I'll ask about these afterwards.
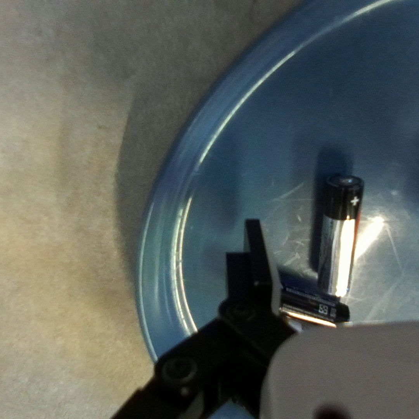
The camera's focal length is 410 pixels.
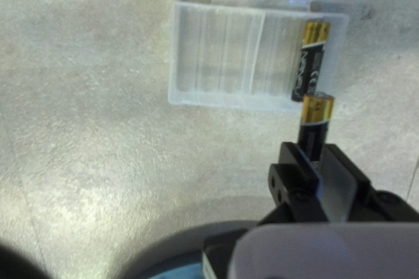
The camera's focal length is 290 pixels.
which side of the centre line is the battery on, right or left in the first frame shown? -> Right.
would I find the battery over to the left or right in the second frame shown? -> Right.
